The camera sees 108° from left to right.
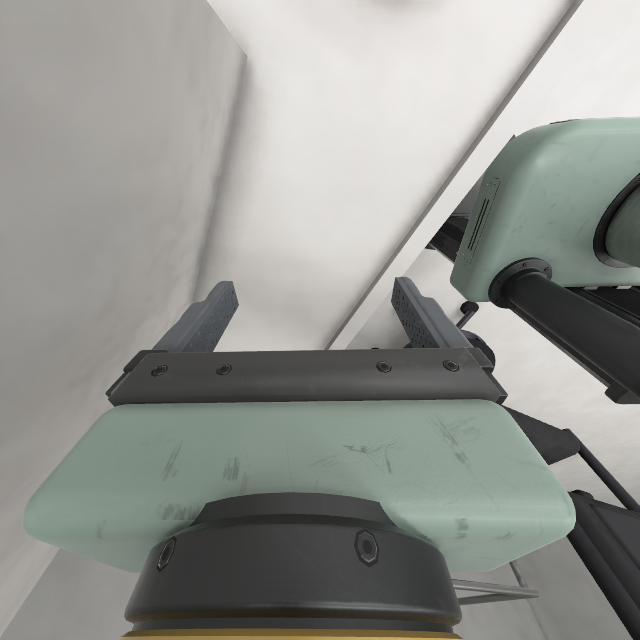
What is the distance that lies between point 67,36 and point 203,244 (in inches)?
9.24

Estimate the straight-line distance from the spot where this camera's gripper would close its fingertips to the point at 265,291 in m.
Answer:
0.208

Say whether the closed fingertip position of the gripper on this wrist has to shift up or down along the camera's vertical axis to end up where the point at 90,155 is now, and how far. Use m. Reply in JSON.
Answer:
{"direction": "up", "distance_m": 0.057}

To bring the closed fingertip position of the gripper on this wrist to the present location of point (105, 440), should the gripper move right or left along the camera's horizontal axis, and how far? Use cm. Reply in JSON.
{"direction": "left", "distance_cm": 4.6}

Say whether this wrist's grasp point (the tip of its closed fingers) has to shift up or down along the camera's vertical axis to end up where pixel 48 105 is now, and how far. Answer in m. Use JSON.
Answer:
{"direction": "up", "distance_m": 0.059}

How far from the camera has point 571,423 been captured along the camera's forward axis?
2.071 metres

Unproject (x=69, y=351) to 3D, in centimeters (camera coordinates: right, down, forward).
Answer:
(-16.1, 2.0, 14.7)

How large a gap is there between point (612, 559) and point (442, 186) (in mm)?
812

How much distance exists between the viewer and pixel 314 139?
24.7 centimetres

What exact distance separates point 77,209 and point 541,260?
0.513 meters

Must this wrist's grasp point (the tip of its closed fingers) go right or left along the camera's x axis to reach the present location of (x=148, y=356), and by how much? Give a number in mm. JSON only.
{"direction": "left", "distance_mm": 54}

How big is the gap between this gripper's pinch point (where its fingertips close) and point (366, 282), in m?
0.199

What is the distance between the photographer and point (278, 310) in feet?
1.226

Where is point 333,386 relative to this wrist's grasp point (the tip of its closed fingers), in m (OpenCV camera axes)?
(0.008, 0.039, -0.097)

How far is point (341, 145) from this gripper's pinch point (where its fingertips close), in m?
0.193

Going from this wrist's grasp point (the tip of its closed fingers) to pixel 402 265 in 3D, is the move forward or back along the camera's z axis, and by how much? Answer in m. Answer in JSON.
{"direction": "forward", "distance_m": 0.150}

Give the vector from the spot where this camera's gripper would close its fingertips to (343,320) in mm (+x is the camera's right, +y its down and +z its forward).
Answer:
(44, 21, 222)

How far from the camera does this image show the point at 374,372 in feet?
0.229

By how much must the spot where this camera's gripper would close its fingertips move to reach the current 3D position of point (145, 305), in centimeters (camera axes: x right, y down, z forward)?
(-16.4, 0.6, 5.8)

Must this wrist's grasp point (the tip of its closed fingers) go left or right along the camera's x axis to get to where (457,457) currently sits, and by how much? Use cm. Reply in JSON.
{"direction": "right", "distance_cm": 3.4}
